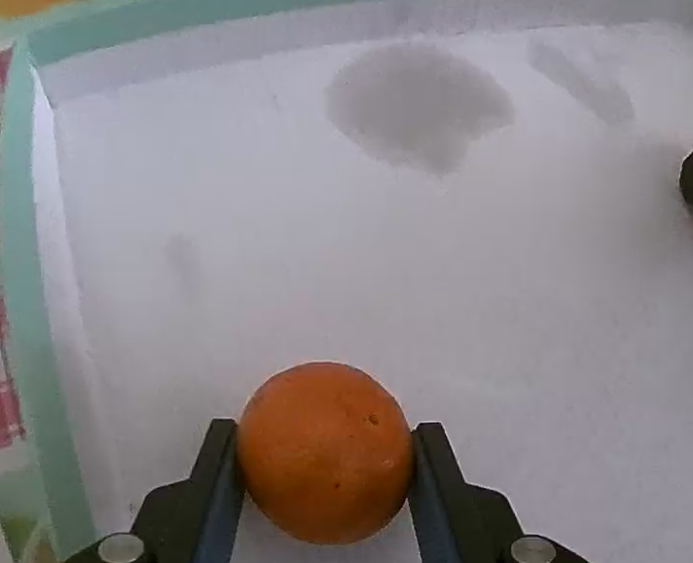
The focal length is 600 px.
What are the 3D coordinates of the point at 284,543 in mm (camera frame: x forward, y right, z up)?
(123, -13, -58)

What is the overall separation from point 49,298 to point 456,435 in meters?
0.101

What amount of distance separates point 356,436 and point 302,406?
1.1 centimetres

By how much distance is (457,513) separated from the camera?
0.287ft

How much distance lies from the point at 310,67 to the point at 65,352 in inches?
4.30

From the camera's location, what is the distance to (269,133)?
16.3 centimetres

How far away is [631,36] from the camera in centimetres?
20.9

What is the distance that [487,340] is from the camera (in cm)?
14.9

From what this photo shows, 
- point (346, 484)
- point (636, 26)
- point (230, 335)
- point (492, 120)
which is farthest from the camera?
point (636, 26)

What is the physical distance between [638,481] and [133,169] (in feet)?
0.525

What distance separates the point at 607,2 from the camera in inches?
7.82

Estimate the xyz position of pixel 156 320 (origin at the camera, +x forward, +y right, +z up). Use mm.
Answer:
(138, -45, -9)

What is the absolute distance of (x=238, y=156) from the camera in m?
0.158

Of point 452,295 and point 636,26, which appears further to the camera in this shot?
point 636,26

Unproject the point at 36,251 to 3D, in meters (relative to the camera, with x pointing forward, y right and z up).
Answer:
(0.119, -0.068, 0.007)

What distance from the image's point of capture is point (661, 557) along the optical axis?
13.3 cm

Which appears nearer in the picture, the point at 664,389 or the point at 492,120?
the point at 664,389

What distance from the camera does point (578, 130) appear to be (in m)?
0.182

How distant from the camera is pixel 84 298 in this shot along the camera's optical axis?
0.137m

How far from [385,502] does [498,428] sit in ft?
0.153

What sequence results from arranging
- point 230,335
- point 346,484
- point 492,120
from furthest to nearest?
point 492,120, point 230,335, point 346,484

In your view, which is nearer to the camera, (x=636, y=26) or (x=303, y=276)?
(x=303, y=276)

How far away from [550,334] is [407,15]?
0.108m
